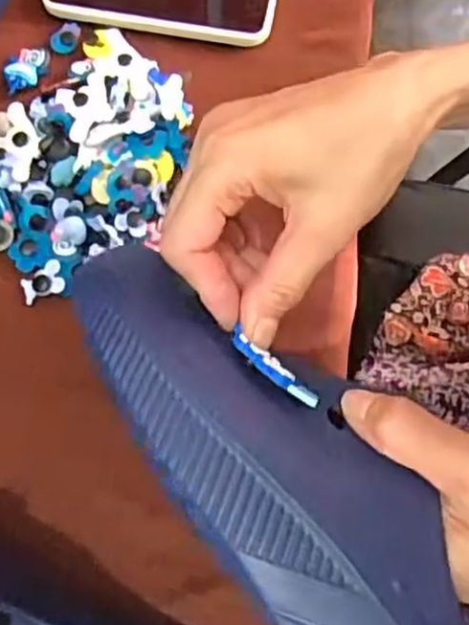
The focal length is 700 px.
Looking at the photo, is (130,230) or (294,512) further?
(130,230)

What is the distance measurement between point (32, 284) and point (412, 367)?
0.255 metres

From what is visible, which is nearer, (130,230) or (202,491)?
(202,491)

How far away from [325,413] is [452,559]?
0.204 ft

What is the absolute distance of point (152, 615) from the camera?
0.366 meters

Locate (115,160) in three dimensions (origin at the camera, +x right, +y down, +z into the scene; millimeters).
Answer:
(-76, -97, 436)

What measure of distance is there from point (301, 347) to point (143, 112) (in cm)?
18.0

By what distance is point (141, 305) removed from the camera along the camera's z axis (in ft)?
0.992

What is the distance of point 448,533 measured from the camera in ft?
0.872

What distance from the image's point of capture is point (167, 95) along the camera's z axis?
43.1 cm

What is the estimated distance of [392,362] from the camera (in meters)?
0.499

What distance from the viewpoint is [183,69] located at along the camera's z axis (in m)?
0.468

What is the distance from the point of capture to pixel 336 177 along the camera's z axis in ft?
0.858

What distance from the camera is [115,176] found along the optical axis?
1.357ft

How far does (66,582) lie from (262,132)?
0.234m

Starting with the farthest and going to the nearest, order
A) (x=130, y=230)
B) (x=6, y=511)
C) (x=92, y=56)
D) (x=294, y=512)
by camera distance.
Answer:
(x=92, y=56) → (x=130, y=230) → (x=6, y=511) → (x=294, y=512)

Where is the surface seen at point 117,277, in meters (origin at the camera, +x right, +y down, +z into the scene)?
(-0.055, -0.018, 0.330)

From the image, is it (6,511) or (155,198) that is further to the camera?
(155,198)

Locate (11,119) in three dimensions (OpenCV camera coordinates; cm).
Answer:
(-14.6, -12.6, 44.1)

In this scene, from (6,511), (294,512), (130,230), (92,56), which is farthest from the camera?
(92,56)

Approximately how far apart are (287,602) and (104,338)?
0.357ft

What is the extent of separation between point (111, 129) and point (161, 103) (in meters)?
0.036

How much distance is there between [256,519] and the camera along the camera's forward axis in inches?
9.89
